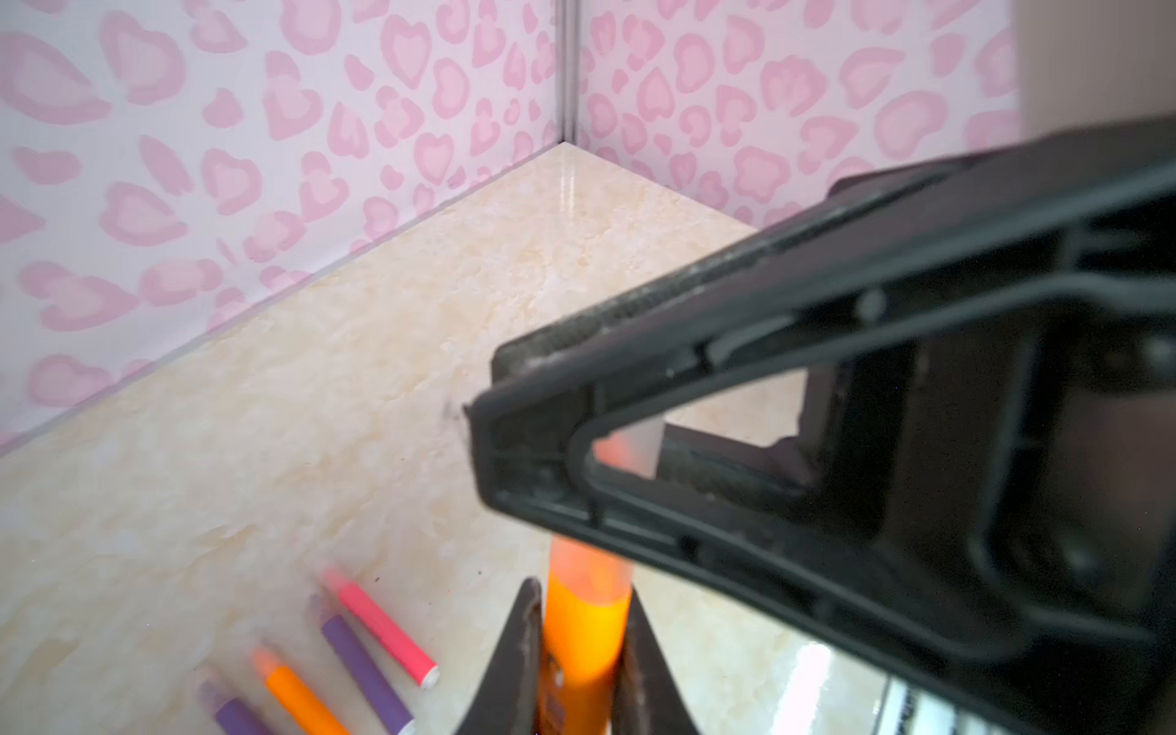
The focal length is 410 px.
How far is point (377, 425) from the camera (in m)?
0.423
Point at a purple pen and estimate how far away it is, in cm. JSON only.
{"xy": [340, 636], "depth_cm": 30.6}
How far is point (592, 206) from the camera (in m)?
0.664
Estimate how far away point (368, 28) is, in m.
0.493
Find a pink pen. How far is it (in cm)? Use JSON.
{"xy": [394, 639], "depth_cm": 30.6}
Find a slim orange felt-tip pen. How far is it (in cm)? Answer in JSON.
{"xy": [291, 693], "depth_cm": 28.5}
